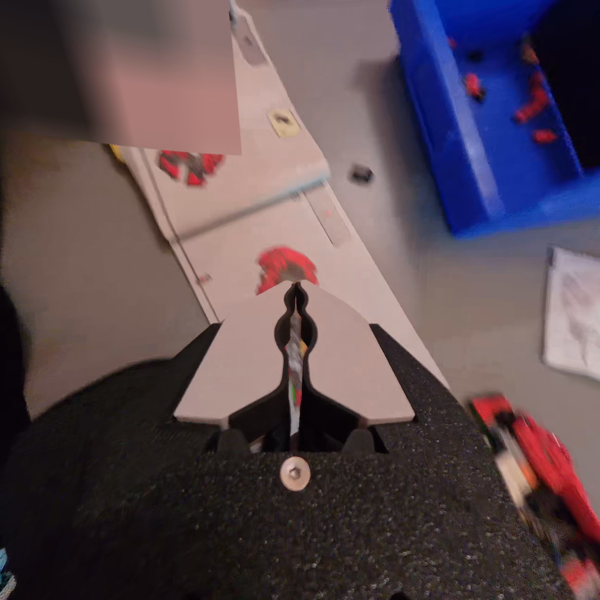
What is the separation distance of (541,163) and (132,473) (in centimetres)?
33.0

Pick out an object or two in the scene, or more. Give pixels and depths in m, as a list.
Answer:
- separate paper sheet (574, 311): 0.193 m

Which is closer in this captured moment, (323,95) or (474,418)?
(474,418)

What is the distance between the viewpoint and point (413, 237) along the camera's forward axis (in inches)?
7.80

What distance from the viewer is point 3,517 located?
0.427 ft

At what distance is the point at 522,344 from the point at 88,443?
0.293m

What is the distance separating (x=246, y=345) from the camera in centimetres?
8.5

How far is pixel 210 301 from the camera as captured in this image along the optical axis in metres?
0.176

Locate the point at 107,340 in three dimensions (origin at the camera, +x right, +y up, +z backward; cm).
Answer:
(-12.7, -2.7, -16.6)

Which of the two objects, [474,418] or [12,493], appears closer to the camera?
[12,493]

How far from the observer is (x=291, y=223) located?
19.1cm

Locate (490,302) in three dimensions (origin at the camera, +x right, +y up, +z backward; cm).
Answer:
(14.7, -0.2, -19.4)

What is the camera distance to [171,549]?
0.134 feet

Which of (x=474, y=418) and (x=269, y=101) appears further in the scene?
(x=269, y=101)

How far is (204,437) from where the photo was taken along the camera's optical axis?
0.060 m

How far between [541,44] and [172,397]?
0.394 metres

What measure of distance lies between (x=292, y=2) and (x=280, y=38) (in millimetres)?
43

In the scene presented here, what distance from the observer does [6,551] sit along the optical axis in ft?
0.418
